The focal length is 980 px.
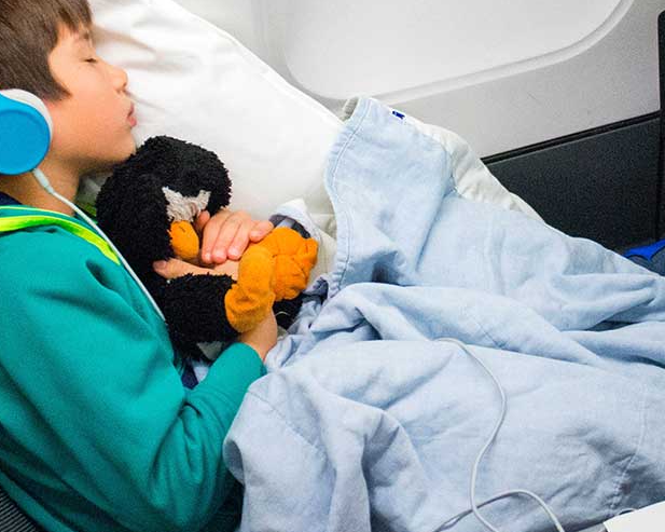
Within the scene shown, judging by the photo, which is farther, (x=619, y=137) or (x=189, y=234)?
(x=619, y=137)

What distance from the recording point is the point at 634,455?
1046 millimetres

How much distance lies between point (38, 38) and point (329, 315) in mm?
494

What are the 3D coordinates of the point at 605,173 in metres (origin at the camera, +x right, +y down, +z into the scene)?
(0.55, -0.19, 1.95)

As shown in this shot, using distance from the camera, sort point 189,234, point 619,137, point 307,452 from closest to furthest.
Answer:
point 307,452 → point 189,234 → point 619,137

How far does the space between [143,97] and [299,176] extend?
0.25 m

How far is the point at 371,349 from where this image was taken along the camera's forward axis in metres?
1.14

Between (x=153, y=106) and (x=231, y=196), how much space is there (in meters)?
0.17

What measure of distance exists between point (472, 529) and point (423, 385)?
0.57 feet

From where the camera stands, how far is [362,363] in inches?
43.6

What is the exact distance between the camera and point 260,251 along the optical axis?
125cm

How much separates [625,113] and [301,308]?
94 cm

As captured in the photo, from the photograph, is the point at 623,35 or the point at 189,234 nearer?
the point at 189,234

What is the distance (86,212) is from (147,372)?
40cm

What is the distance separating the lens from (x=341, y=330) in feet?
4.13

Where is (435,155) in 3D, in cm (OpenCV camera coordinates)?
(16, -17, 146)

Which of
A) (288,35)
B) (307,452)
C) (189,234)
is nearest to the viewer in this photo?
(307,452)

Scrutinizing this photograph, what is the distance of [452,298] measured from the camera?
49.0 inches

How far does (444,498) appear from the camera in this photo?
3.43 ft

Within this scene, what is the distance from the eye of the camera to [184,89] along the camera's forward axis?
1.43 metres

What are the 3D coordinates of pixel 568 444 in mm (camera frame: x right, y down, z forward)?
(251, 189, 1040)

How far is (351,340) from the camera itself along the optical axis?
123 cm

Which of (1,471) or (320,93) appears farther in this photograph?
(320,93)
